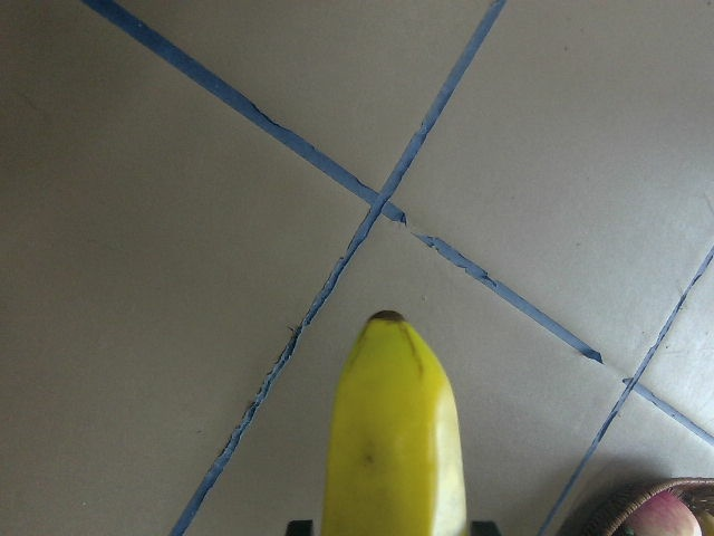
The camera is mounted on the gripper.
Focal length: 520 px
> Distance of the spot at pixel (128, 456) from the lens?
0.345 m
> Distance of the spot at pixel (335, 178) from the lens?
0.355 m
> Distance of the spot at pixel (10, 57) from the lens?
0.260 m
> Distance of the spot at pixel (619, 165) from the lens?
0.475 m
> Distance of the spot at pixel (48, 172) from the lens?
0.281 m
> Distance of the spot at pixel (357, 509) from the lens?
0.142 m
